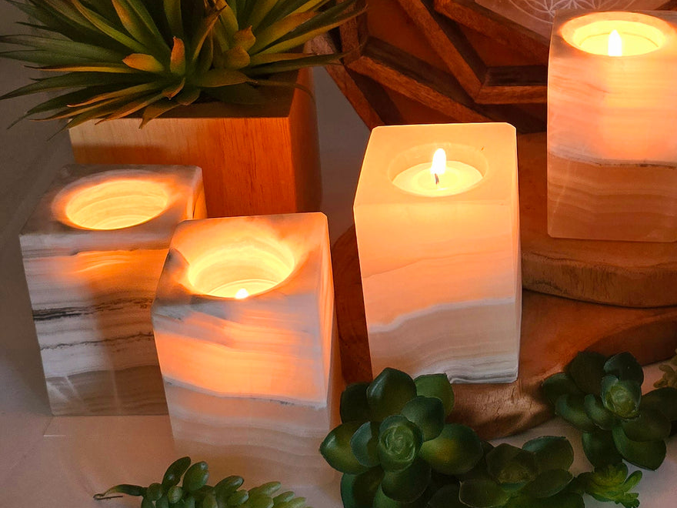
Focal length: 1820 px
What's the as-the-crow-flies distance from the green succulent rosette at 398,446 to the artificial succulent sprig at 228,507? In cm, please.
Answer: Around 7.1 cm.
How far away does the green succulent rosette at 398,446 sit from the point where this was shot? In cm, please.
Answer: Around 69.8 cm.
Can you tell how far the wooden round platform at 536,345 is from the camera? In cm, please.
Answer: Around 77.5 cm.
